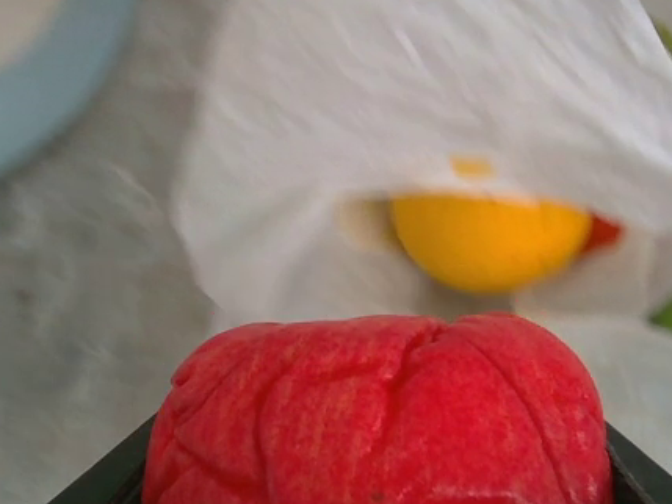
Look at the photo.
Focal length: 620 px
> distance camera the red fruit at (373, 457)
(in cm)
6.4 cm
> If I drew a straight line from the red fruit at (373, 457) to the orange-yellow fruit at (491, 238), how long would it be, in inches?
6.2 in
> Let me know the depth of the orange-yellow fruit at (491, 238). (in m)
0.211 m
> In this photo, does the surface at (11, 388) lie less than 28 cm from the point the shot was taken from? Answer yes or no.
yes
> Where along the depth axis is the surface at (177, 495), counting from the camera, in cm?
6.8 cm
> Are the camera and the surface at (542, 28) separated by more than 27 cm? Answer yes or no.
no
